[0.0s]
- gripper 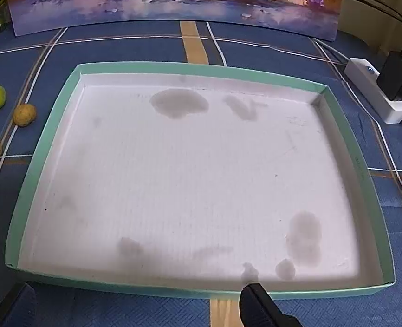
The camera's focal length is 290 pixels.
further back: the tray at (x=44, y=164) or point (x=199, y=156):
point (x=199, y=156)
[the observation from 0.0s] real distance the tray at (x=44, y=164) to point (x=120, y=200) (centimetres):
7.3
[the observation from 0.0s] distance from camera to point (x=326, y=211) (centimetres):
23.7
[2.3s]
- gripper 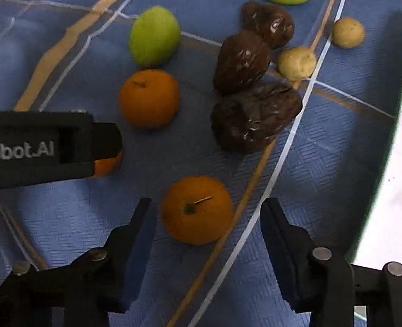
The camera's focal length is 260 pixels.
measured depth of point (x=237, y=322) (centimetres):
12.1
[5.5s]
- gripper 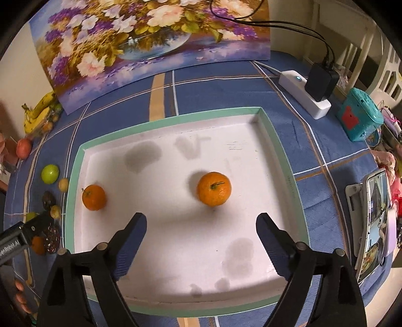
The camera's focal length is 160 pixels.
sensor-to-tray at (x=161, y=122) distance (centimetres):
19.6
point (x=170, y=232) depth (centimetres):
16.1
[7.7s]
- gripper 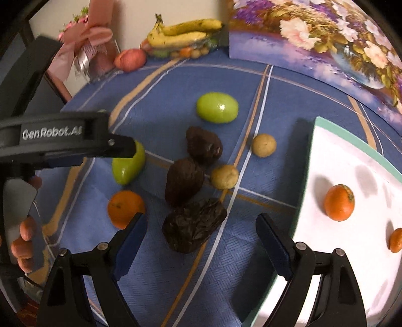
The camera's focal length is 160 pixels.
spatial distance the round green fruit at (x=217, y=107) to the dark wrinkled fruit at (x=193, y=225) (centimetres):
12.5
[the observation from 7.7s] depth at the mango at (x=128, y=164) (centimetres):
14.5
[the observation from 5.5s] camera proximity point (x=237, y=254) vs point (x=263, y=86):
point (x=237, y=254)
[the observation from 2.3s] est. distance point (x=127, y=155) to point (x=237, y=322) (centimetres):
12.0
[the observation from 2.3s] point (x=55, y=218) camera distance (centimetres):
16.1
